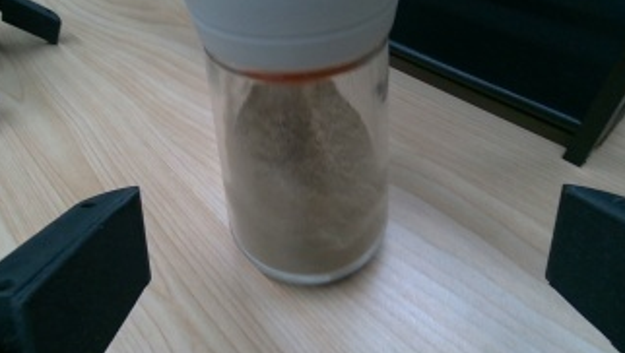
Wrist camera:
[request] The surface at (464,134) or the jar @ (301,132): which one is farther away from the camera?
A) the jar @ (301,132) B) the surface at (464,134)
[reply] B)
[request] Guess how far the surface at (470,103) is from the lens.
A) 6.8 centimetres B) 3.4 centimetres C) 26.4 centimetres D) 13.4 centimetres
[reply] C)
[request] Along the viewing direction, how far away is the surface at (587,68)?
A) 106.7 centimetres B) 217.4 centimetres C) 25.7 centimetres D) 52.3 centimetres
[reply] C)
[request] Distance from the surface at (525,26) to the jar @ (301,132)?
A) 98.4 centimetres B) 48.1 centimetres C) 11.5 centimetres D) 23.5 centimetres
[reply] D)
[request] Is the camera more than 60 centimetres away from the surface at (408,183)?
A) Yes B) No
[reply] B)
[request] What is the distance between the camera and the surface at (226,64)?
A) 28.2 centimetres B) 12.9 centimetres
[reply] B)
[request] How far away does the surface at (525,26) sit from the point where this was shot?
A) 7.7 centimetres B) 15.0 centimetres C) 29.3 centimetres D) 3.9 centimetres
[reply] C)
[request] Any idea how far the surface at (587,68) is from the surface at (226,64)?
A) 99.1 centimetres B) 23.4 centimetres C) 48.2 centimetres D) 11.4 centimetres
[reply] B)
